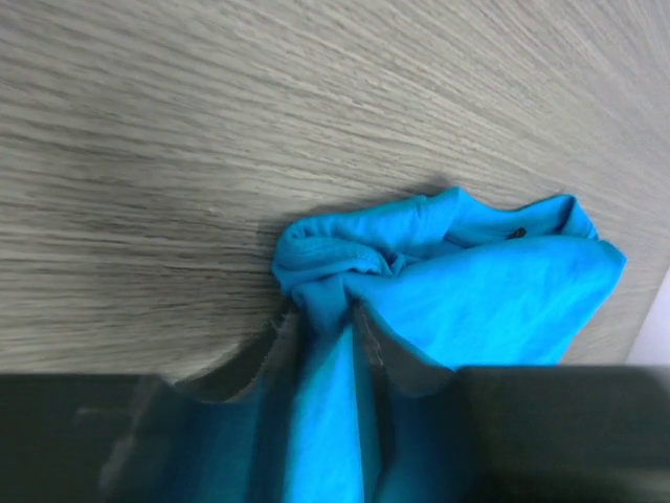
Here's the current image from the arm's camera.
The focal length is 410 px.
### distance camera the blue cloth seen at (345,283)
About 13.9 cm.

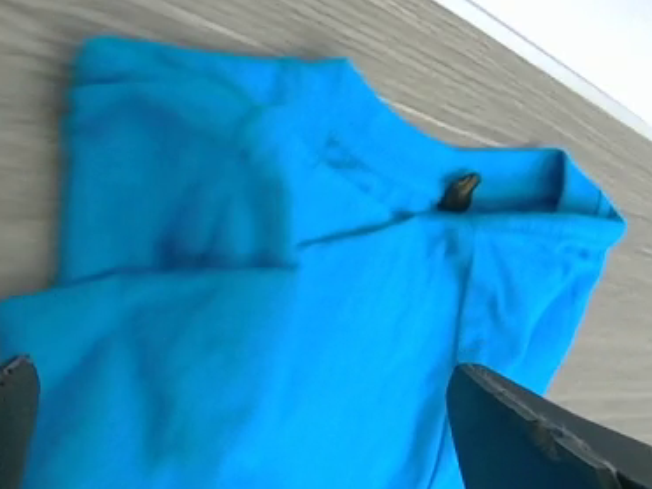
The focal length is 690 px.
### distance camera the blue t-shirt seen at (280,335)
About 20.3 cm.

